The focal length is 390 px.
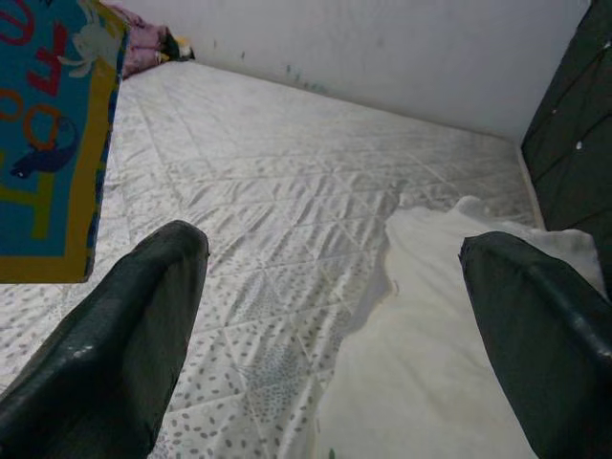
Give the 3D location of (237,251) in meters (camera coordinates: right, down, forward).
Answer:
(-0.113, 0.045, 0.653)

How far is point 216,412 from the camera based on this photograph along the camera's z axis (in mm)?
432

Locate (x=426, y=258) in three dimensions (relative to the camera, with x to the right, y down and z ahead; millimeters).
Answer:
(151, 42, 490)

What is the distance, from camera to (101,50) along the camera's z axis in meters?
0.259

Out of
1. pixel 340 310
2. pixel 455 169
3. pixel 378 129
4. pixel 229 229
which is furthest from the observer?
pixel 378 129

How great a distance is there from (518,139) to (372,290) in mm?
1020

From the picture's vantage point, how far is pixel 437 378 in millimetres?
337

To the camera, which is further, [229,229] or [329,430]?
[229,229]

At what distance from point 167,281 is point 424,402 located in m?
0.310

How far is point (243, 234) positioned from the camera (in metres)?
0.693

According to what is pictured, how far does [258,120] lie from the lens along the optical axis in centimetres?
112.0

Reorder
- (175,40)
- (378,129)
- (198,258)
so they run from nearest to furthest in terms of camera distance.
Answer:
(198,258) → (378,129) → (175,40)

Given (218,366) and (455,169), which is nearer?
(218,366)

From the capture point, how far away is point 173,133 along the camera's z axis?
0.979 meters

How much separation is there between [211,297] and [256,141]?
546 millimetres

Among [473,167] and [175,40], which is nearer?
[473,167]

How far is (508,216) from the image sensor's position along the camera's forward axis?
865 mm

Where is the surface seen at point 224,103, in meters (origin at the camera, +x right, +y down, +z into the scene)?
(-0.247, -0.370, 1.190)

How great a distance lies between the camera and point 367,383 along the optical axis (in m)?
0.355

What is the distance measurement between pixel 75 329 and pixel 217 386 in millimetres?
441

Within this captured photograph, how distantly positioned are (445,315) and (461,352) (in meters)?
0.049

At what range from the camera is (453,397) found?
0.320 meters

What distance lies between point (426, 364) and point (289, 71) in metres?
1.266
